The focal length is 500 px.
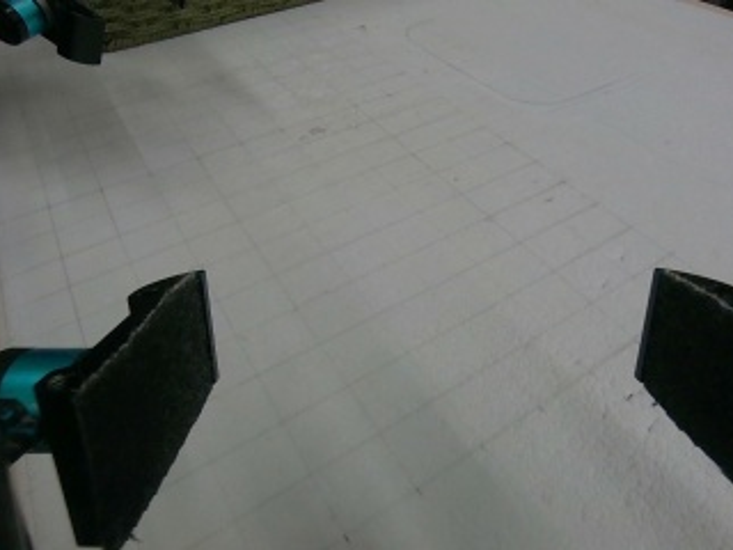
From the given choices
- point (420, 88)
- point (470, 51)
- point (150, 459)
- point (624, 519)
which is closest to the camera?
point (150, 459)

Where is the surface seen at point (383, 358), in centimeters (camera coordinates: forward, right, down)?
(17.1, 0.6, 2.9)

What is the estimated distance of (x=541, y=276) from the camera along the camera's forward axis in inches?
7.69

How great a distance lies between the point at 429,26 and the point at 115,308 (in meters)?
0.302

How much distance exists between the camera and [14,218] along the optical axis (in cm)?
22.8

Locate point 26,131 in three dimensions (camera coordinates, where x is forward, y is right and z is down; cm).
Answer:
(27.9, -19.1, -8.0)

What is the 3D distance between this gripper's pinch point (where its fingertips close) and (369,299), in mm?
78

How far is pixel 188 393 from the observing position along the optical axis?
92 mm

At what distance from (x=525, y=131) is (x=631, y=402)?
16.1 centimetres

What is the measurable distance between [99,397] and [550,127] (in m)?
0.264

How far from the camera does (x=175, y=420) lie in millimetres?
86

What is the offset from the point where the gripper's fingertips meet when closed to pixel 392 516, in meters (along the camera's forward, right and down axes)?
(0.024, -0.003, 0.060)

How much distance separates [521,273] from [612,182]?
0.082m

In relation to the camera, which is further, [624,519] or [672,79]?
[672,79]

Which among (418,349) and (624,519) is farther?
(418,349)

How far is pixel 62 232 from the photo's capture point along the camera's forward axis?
0.725 ft

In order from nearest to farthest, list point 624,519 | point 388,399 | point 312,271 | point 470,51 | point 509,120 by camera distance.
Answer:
point 624,519
point 388,399
point 312,271
point 509,120
point 470,51

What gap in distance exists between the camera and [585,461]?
145 mm

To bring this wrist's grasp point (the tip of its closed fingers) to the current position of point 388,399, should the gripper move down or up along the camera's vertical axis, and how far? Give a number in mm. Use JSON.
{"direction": "down", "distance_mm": 34}

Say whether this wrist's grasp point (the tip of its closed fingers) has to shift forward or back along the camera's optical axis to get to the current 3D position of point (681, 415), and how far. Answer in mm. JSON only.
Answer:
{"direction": "back", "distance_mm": 26}

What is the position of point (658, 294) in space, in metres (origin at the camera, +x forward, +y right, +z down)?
(0.092, 0.054, 0.004)

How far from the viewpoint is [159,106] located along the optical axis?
0.295m

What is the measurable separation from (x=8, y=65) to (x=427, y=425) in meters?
0.371

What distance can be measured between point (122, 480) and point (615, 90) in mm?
325

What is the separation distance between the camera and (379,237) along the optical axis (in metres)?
0.213

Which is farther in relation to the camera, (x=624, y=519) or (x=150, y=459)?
(x=624, y=519)

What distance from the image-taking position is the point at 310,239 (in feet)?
0.699
